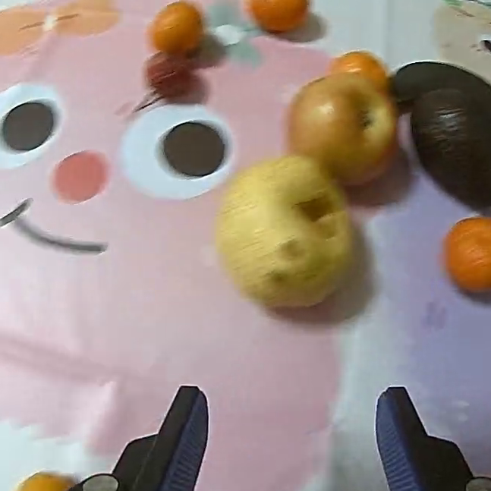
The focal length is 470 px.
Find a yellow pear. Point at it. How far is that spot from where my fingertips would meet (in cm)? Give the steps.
Where the fingertips would meet: at (285, 404), depth ≈ 13.1 cm
Yellow pear: at (281, 225), depth ≈ 19.8 cm
Ahead = object depth − fingertip depth = 19.8 − 13.1 = 6.7 cm
Right of the fingertips ≈ -0.2 cm
Down from the fingertips ≈ -5.9 cm
Straight-line distance = √(ahead² + right² + down²) = √(6.7² + (-0.2)² + (-5.9)²) = 8.9 cm
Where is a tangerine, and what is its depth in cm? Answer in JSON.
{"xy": [479, 249], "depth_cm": 24.3}
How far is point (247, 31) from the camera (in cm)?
30.4
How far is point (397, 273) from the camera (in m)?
0.266
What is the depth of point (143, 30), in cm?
28.9
